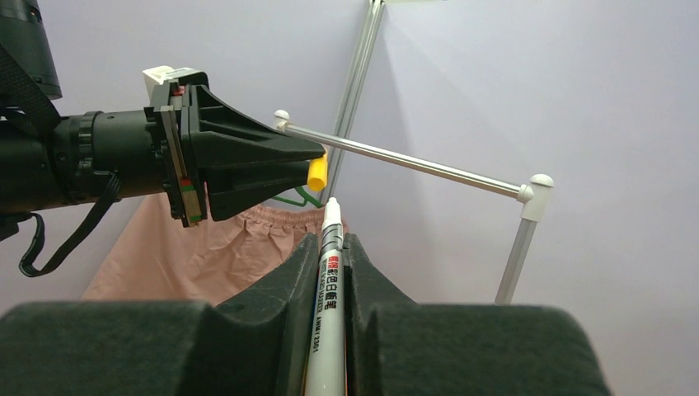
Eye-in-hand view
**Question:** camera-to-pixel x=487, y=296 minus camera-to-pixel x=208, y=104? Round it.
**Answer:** 0.43 m

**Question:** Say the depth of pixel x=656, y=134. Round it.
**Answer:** 0.56 m

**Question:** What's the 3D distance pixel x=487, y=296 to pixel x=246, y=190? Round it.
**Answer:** 0.61 m

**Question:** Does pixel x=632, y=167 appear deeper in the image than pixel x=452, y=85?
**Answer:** no

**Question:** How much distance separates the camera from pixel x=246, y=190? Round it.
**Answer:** 0.23 m

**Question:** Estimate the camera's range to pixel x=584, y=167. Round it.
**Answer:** 0.62 m

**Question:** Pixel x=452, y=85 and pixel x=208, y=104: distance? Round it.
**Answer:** 0.64 m

